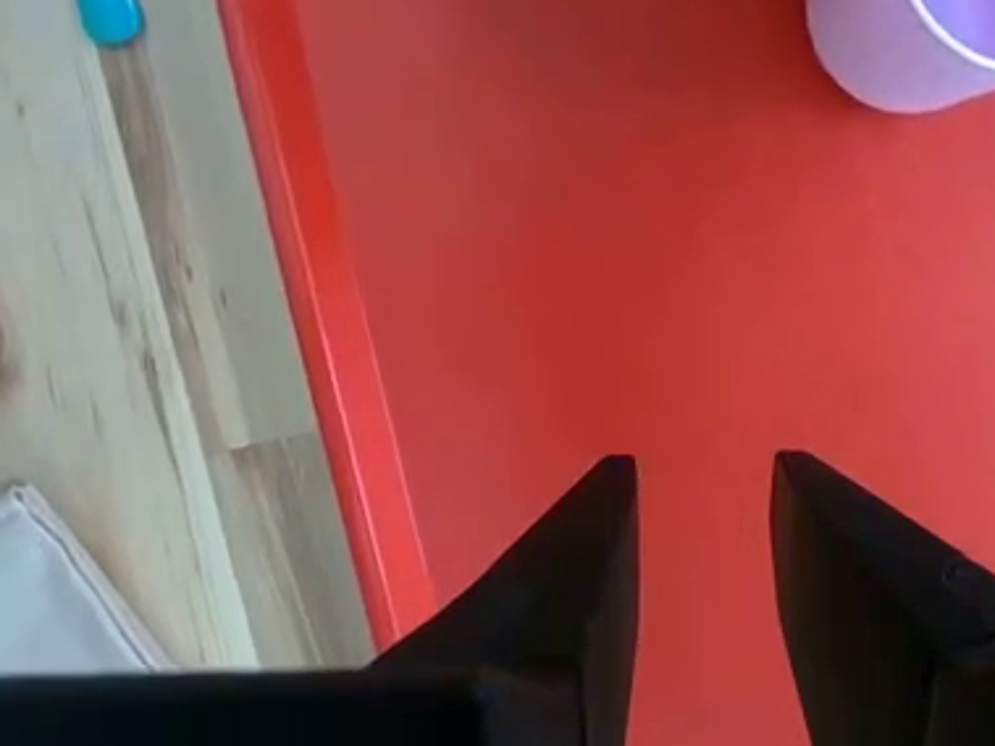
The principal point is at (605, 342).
Operator: Where does the handle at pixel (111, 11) lie, in centimetres, relative to the point between the gripper's closed fingertips? Use camera axes x right, y down, z forward.
Robot: (-19.4, -13.8, 19.1)
